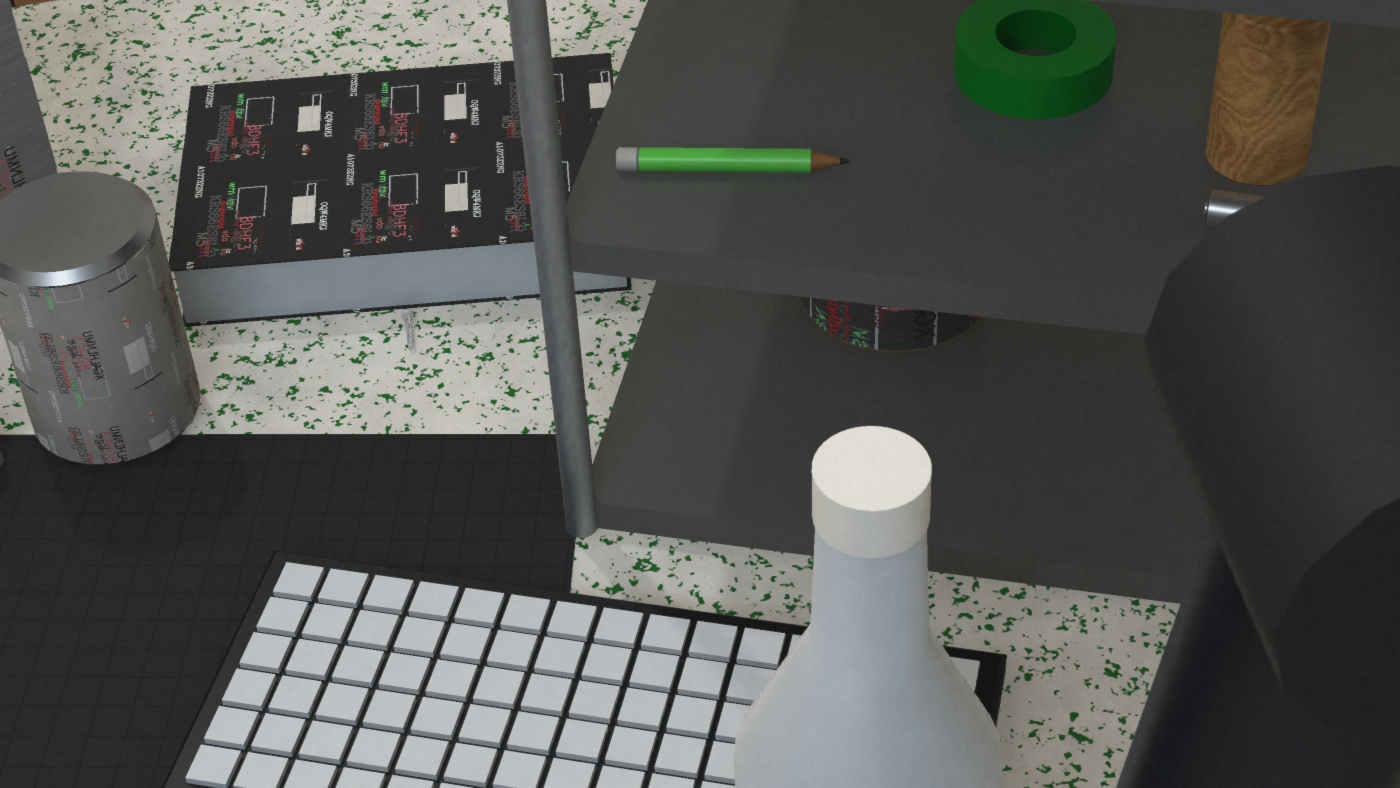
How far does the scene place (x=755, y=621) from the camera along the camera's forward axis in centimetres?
94.3

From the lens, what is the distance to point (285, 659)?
0.938m

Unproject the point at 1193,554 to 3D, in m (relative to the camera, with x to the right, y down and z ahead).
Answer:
(0.197, 0.064, 0.959)

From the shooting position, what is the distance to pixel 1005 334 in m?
1.058

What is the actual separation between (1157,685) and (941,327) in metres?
0.587

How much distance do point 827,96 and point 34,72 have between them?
0.507 metres

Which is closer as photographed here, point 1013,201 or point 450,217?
point 1013,201

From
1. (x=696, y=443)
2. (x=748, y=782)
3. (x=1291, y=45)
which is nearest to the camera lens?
(x=748, y=782)

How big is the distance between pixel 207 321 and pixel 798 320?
274 millimetres

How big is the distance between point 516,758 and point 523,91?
0.248 m

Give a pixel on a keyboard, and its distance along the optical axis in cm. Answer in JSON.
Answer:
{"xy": [482, 686], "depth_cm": 92.1}

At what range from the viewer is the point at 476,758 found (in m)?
0.896

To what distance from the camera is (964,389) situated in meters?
1.034

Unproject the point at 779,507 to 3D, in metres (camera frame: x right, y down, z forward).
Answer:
(0.033, 0.047, 0.987)

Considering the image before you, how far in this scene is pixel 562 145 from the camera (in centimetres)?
114.1

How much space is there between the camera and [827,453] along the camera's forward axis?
604 mm

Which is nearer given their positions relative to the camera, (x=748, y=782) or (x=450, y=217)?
(x=748, y=782)

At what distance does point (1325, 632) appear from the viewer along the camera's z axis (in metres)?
0.388
